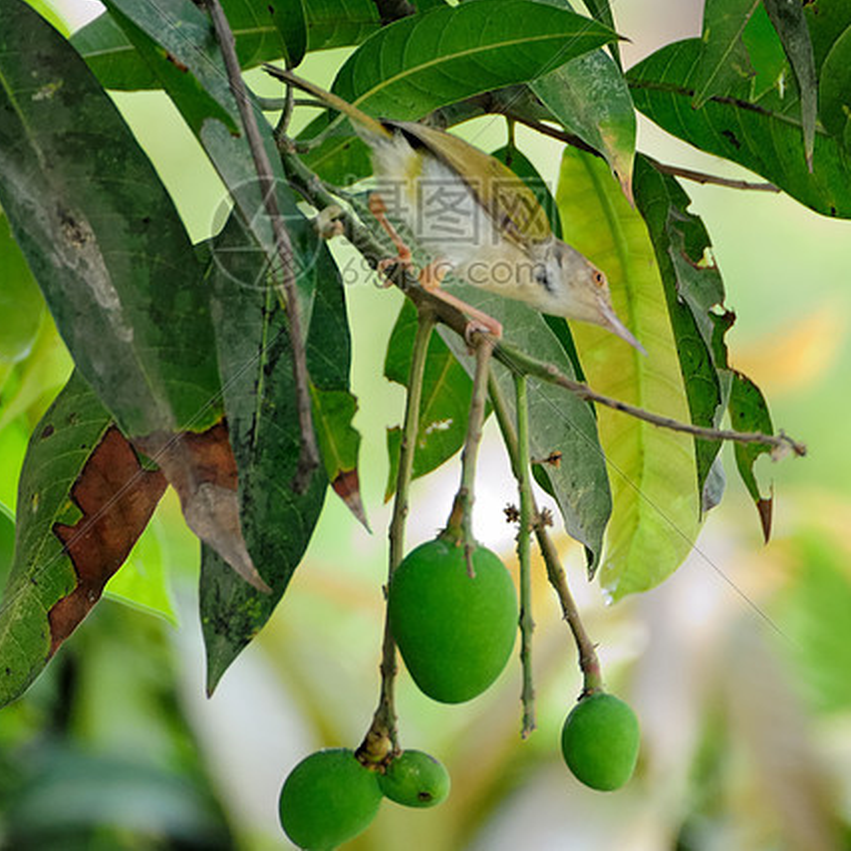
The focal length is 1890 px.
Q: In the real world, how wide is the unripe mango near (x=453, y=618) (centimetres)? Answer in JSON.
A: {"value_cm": 3.2}
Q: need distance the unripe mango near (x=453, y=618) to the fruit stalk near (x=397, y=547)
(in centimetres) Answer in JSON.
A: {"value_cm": 2.6}
